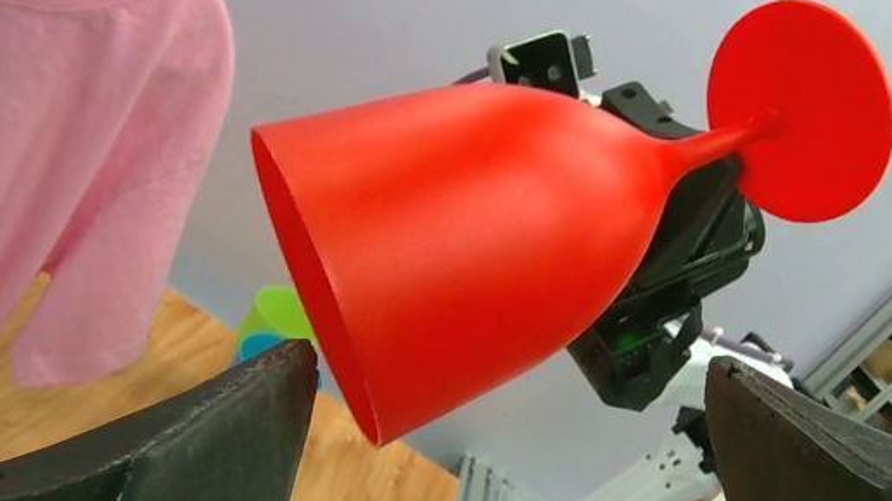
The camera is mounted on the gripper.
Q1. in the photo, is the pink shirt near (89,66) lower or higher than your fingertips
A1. Higher.

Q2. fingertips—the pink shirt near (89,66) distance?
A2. About 38.7 cm.

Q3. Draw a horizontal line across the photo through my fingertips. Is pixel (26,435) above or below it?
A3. Below.

